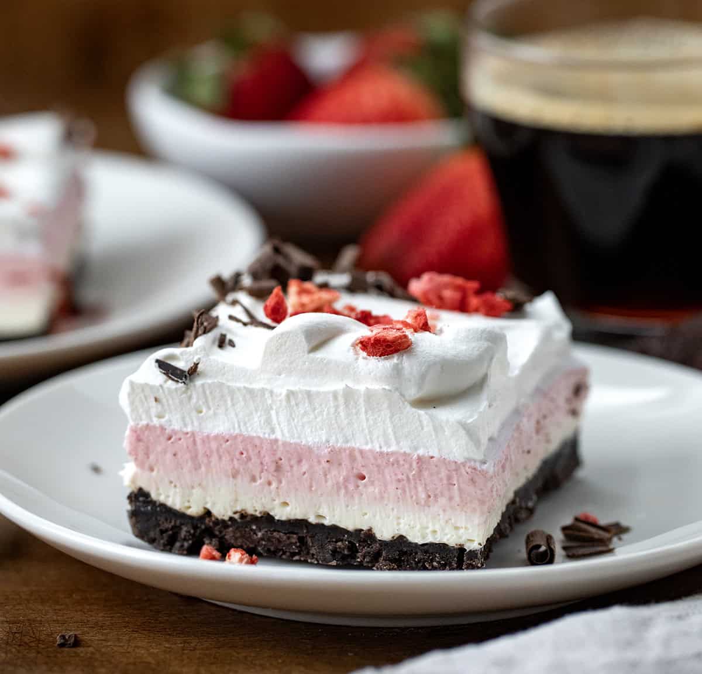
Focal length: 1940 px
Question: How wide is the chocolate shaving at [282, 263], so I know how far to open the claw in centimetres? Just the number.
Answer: 1.0

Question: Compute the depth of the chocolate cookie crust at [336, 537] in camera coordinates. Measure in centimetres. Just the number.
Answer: 39.6

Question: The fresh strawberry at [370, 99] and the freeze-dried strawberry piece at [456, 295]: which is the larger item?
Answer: fresh strawberry

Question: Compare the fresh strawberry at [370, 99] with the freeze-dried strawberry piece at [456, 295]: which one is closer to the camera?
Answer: freeze-dried strawberry piece

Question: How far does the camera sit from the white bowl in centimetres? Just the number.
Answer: 60.2

